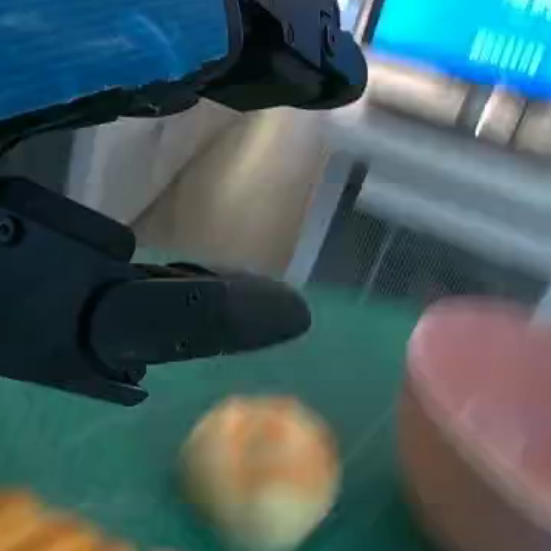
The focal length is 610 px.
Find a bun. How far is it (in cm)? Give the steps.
Pixel: (260, 471)
Endpoints: (205, 413), (317, 525)
Apparent size = sqrt((317 - 205)**2 + (525 - 413)**2) = 158 px
True size ~ 7.7 cm
Distance from the camera = focal length * true size / apparent size = 610 * 7.7 / 158 = 29.7 cm
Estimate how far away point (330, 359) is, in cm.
44.7
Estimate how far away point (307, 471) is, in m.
0.291
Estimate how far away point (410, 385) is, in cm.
31.3
